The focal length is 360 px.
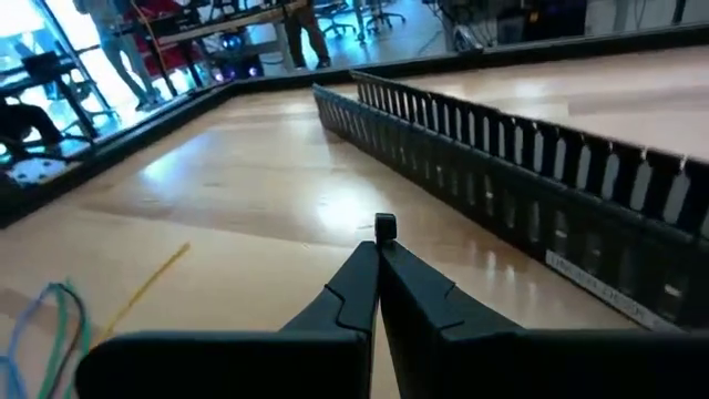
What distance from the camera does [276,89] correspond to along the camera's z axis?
23.05 inches

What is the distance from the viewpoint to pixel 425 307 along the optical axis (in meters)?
0.065

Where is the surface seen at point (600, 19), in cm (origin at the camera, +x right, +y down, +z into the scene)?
(140.4, -100.5, 202.4)

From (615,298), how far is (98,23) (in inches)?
157.39

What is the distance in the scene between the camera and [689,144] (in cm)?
23.1

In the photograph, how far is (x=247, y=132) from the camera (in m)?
0.439

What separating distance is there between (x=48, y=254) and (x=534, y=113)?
427 mm

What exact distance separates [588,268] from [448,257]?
0.207 feet

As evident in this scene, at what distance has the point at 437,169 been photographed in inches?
8.98

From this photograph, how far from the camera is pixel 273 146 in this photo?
382 mm

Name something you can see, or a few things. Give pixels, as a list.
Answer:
- black slotted rail (500,155)

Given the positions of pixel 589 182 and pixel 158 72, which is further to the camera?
pixel 158 72

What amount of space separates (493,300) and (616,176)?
0.091 metres

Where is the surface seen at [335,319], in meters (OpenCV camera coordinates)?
(-0.003, 0.021, 0.061)

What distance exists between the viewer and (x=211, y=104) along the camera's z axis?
1.892ft

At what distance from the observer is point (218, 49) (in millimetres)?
3215

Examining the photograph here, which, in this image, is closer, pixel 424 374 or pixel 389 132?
pixel 424 374
